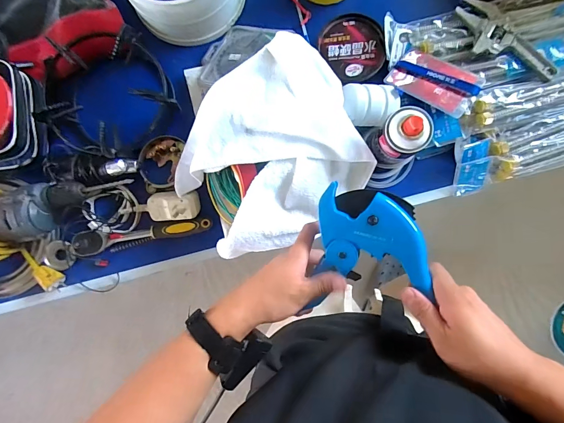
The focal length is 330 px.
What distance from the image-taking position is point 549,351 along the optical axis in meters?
1.285

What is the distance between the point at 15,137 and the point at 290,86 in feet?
1.493

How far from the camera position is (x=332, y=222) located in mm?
373

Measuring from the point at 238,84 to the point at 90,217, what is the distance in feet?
1.158

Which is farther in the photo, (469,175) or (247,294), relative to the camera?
(469,175)

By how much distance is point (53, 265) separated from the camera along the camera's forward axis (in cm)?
59.0

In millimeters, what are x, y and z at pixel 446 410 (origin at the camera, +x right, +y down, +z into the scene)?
(138, 166, 277)

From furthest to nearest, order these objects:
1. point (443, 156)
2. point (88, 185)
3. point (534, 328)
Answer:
point (534, 328)
point (443, 156)
point (88, 185)

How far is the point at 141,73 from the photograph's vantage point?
1.900ft

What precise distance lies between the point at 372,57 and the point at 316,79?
16.9 cm

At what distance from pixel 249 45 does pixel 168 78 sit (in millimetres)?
160

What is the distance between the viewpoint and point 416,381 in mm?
303

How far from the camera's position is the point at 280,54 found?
1.588 ft

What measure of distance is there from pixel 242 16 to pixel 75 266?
1.817 ft

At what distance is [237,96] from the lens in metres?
0.481

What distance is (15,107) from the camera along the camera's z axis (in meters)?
0.545

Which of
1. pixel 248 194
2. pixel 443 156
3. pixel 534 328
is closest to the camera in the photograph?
pixel 248 194

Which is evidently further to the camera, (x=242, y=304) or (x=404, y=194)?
(x=404, y=194)

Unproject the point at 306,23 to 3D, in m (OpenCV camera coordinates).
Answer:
(0.046, -0.350, 0.619)

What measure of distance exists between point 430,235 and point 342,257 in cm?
102.9

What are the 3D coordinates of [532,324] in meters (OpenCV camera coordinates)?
(0.987, 0.446, 1.307)

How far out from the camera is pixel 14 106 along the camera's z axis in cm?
54.3

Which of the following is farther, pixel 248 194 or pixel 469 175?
pixel 469 175
